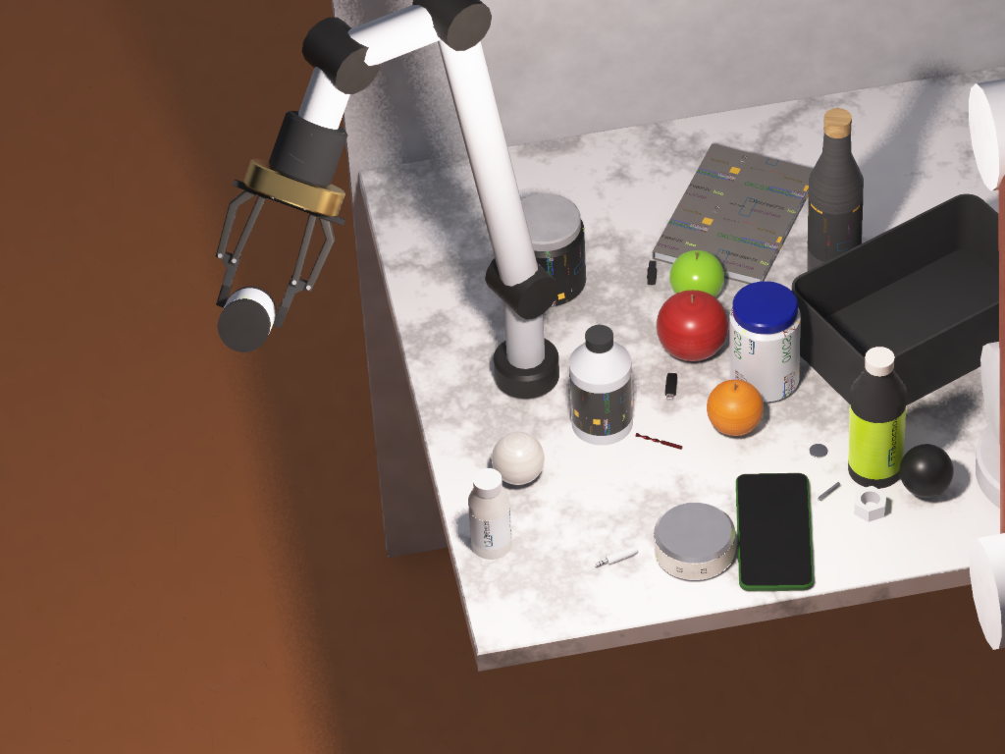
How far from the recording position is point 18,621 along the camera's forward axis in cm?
488.3

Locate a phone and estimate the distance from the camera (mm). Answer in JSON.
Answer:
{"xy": [773, 532], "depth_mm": 4017}

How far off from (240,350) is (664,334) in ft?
1.89

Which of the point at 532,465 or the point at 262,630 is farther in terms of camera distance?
the point at 262,630

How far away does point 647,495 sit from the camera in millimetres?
4072

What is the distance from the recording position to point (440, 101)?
4.39 m

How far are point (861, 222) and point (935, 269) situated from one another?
11.7cm

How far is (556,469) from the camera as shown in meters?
4.10

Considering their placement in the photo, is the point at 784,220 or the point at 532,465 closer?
the point at 532,465

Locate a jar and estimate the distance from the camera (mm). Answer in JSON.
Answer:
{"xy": [766, 339], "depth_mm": 4083}

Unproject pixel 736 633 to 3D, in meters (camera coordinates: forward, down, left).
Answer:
(4.818, 0.323, -0.295)

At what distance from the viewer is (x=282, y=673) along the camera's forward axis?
15.763 ft

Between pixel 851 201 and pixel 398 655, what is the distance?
3.210 feet

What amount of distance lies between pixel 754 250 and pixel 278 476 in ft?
3.19

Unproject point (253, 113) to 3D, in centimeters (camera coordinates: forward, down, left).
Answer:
(553.5, -38.1, 36.0)

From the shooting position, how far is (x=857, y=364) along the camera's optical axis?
409.3cm

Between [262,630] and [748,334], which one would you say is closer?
[748,334]

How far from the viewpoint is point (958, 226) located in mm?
4276

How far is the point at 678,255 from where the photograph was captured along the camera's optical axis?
14.119 feet
